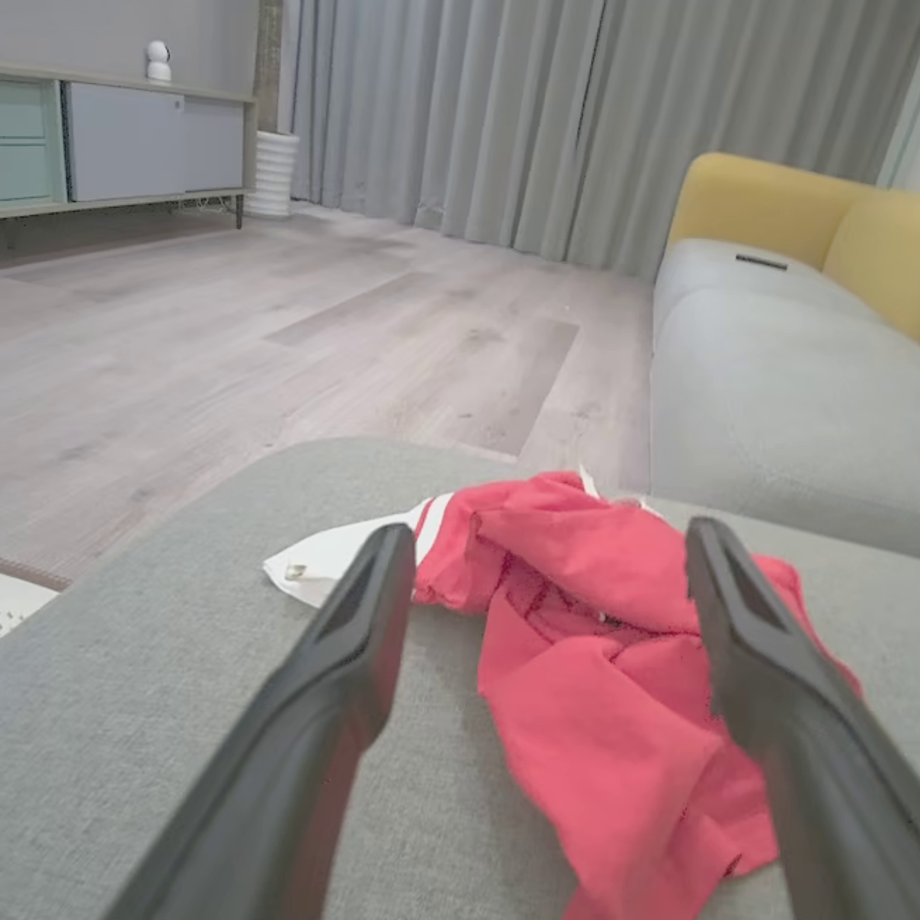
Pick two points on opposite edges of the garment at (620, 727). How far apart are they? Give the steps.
Real size ≈ 19.1 cm
Edge pixels: (510, 481), (700, 906)
Size in pixels = sqrt((700 - 510)^2 + (906 - 481)^2) = 466 px
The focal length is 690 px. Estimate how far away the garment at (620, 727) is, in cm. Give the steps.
Distance from the camera = focal length * real size / size in pixels = 690 * 19.1 / 466 = 28.3 cm
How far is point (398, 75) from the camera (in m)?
3.521
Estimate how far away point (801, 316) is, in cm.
134.5
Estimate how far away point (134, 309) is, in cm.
173.4
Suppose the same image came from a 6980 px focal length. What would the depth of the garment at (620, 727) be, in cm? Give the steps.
Distance from the camera = focal length * real size / size in pixels = 6980 * 19.1 / 466 = 286.1 cm
